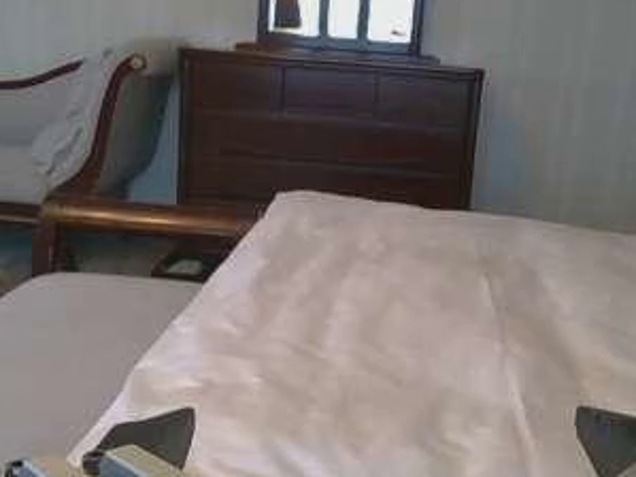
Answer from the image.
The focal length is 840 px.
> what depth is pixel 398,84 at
About 125.6 inches
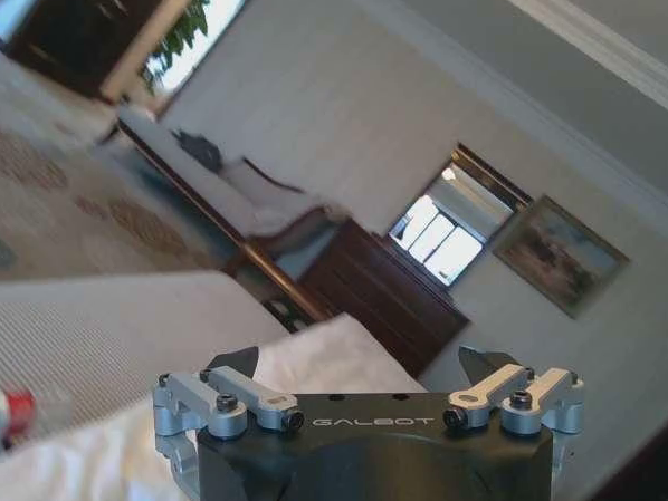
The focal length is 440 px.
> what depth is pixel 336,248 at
About 129.8 inches
